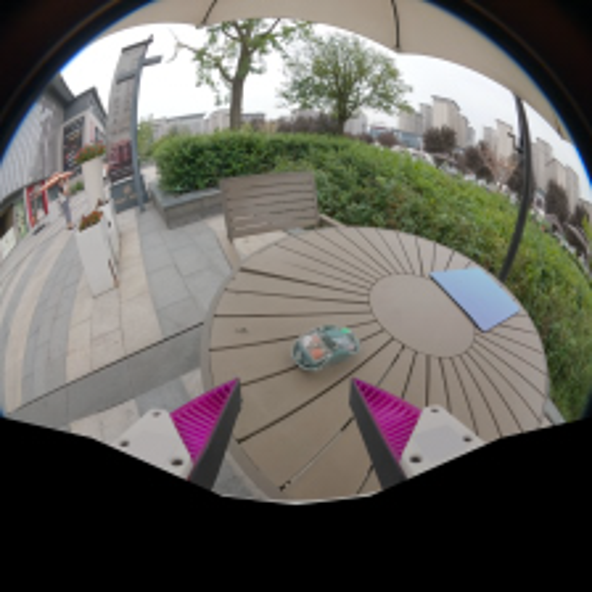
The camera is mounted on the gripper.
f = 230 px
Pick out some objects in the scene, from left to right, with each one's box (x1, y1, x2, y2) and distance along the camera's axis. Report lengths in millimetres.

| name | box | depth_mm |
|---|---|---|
| white planter | [98, 201, 119, 262] | 1949 |
| wooden slatted chair | [219, 172, 341, 270] | 1010 |
| green tree | [378, 132, 399, 148] | 5108 |
| blue notebook | [431, 270, 518, 330] | 452 |

